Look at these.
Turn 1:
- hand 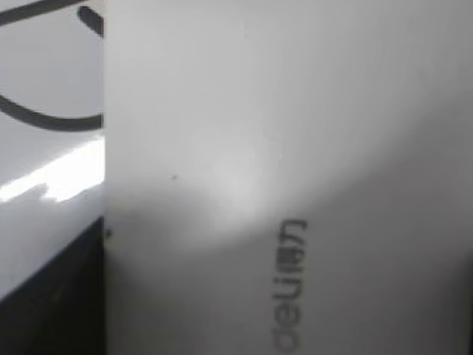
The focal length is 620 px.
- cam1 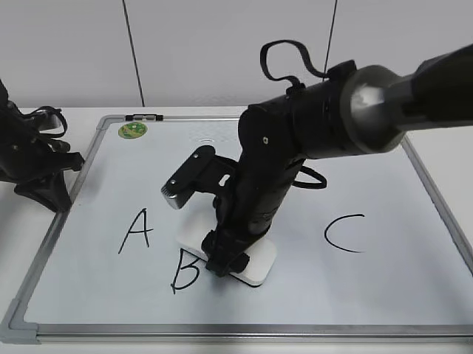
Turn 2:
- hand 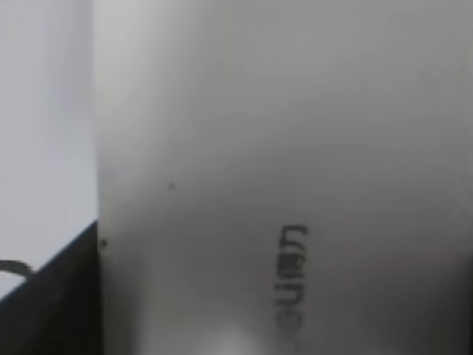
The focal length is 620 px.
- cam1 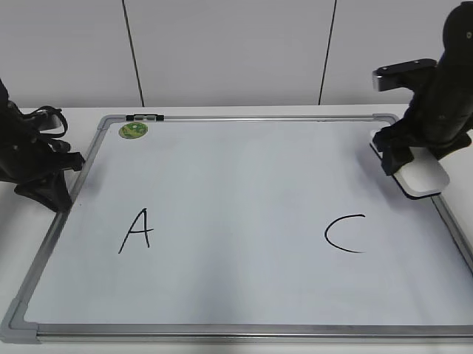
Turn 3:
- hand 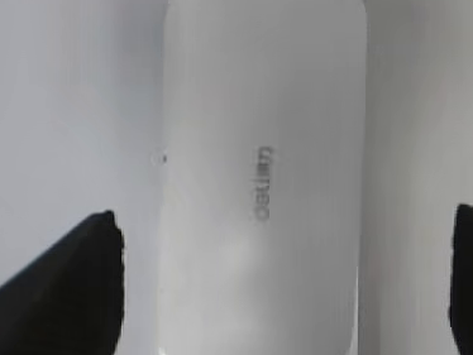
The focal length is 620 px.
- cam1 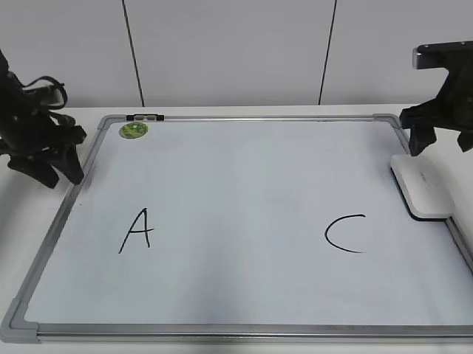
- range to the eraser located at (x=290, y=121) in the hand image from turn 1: 0.10 meters
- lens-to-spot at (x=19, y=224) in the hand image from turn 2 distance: 0.21 meters
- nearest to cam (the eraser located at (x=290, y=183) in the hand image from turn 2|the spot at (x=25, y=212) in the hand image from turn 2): The eraser located at (x=290, y=183) in the hand image from turn 2
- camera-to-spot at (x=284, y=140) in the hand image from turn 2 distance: 0.10 meters
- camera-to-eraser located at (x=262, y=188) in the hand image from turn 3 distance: 0.20 meters
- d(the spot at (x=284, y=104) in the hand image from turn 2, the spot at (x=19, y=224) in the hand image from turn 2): 0.14 meters
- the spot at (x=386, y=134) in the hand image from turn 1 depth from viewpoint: 0.10 meters
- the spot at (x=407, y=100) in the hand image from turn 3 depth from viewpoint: 0.22 meters
